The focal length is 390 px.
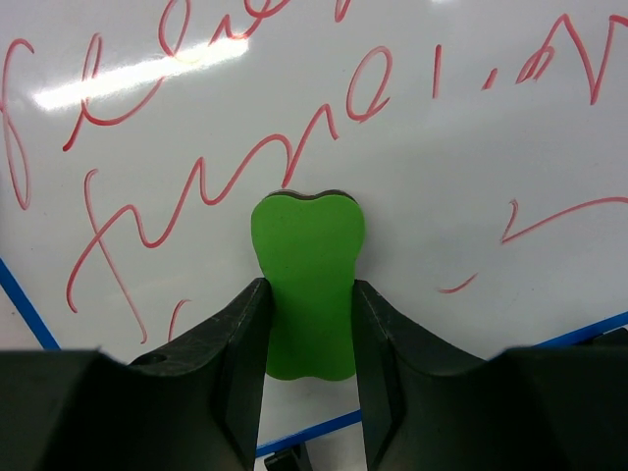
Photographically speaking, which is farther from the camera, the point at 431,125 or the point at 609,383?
the point at 431,125

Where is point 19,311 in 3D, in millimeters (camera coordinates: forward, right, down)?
(158, -121, 32)

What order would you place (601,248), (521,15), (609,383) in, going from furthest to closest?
(601,248)
(521,15)
(609,383)

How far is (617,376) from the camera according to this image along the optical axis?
33 mm

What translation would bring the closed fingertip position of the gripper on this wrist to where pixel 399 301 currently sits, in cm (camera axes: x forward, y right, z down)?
(1.7, 4.1, 1.0)

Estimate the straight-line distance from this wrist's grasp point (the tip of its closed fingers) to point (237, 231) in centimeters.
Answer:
3.3

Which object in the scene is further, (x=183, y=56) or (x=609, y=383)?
(x=183, y=56)

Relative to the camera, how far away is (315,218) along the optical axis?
13.5cm

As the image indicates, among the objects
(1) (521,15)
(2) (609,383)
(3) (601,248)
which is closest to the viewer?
(2) (609,383)

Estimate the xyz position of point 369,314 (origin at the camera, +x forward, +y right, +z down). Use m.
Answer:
(0.104, 0.015, 0.022)

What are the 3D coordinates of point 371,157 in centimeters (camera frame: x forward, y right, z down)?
(14.9, 2.3, -3.0)

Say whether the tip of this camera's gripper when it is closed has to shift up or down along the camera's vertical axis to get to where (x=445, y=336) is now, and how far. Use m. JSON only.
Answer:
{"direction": "down", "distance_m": 0.026}

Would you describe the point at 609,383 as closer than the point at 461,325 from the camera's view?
Yes

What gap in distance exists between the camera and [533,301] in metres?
0.16

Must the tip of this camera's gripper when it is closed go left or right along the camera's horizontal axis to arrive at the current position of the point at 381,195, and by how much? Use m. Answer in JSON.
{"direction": "right", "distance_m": 0.030}

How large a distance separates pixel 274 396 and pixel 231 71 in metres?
0.14

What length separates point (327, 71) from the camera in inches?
5.56

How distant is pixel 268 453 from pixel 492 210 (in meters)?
0.15

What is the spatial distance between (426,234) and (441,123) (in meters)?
0.04

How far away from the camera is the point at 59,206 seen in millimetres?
148

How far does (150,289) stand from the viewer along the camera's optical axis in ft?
0.52

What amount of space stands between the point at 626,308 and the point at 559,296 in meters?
0.03

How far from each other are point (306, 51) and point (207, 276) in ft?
0.31

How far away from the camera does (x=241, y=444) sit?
0.09 metres

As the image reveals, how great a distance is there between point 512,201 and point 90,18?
0.548 ft

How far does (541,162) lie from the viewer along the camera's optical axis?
143 millimetres

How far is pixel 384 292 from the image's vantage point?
0.544ft
